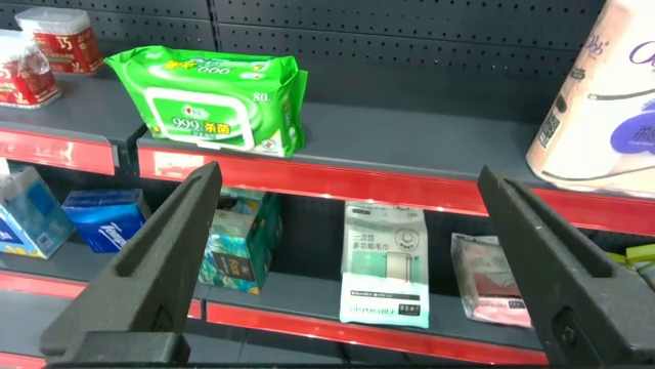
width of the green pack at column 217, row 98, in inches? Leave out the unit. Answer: 3.9
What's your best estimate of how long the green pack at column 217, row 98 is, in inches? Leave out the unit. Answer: 6.7
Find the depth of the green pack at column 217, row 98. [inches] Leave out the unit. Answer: 12.6
